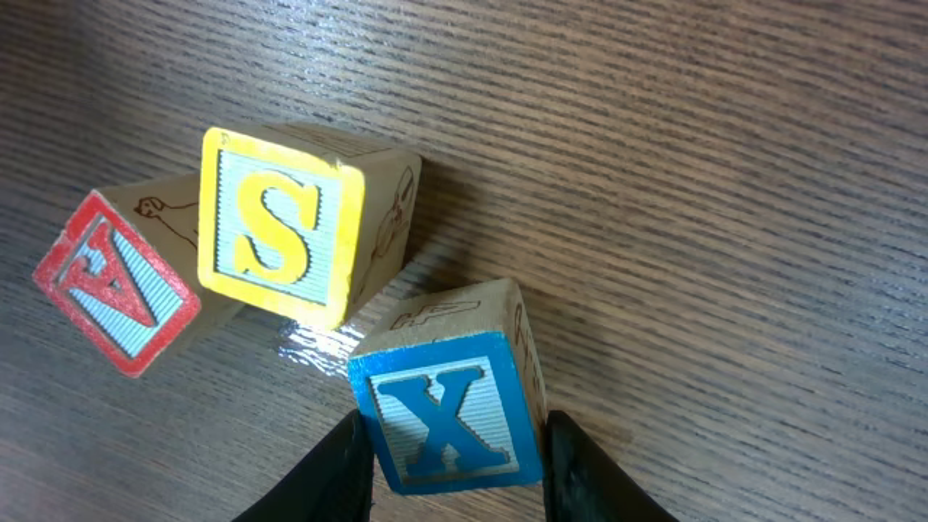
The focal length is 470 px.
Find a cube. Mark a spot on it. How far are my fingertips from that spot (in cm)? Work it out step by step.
Where the fingertips would meet: at (458, 432), depth: about 9.5 cm
Cube: at (442, 364), depth: about 7.9 cm
Ahead = object depth - fingertip depth = 7.9 - 9.5 = -1.6 cm
Right of the fingertips: about -0.3 cm
Down from the fingertips: about -1.7 cm
Total distance = sqrt(ahead^2 + right^2 + down^2) = sqrt((-1.6)^2 + (-0.3)^2 + (-1.7)^2) = 2.4 cm
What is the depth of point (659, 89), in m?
0.087
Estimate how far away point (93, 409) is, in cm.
14.7
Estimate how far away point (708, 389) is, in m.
0.102
